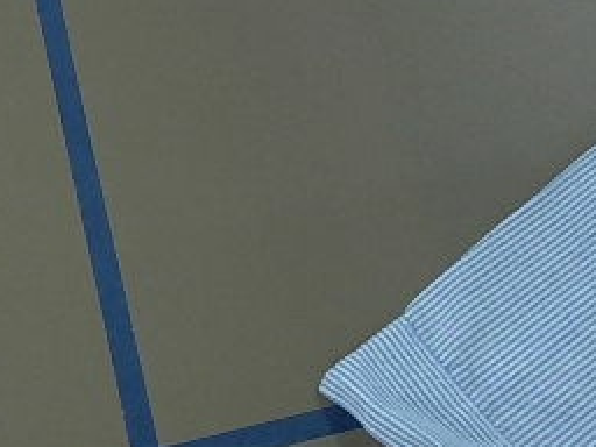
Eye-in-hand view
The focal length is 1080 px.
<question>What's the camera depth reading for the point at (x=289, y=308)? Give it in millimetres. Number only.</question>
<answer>408</answer>
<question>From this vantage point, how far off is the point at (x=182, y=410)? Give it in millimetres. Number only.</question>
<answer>391</answer>
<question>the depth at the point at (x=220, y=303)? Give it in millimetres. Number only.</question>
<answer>407</answer>
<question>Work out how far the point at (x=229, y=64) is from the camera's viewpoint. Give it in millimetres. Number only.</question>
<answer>446</answer>
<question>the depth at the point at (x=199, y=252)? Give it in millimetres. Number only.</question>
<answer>414</answer>
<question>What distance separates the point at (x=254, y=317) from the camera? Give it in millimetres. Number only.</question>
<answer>406</answer>
